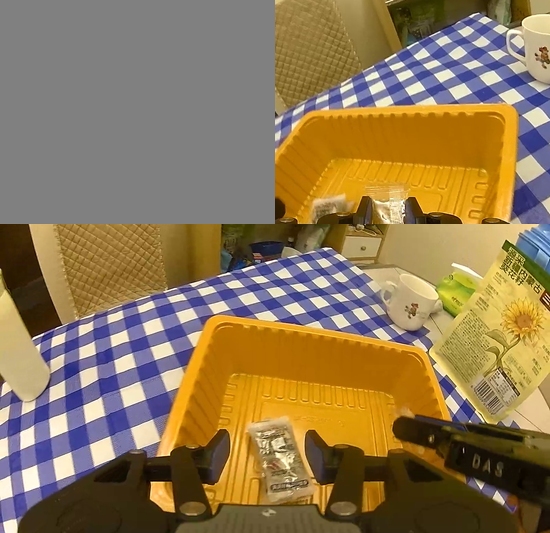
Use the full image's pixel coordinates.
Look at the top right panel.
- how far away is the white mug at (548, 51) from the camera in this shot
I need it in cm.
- I'd say 30.4 centimetres.
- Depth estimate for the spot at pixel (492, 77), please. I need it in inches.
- Its depth is about 15.3 inches.
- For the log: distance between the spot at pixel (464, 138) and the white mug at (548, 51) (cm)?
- Looks like 17.7 centimetres.
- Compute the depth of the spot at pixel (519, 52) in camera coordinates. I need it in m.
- 0.423 metres from the camera.
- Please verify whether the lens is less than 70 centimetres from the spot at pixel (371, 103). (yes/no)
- yes
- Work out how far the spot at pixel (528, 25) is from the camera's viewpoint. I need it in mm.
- Around 340 millimetres.
